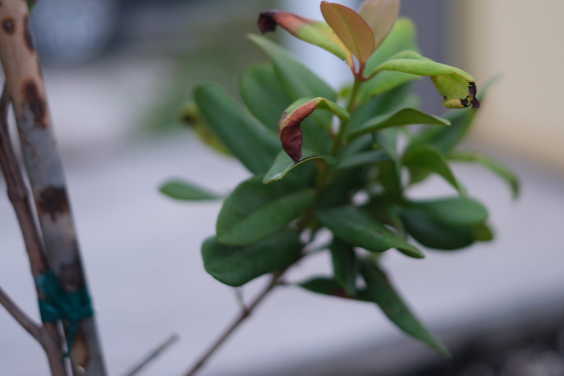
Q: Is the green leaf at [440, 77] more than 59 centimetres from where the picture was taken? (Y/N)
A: N.
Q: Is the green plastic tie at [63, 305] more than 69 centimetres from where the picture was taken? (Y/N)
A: N.
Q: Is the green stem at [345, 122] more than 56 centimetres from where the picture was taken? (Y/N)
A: N.
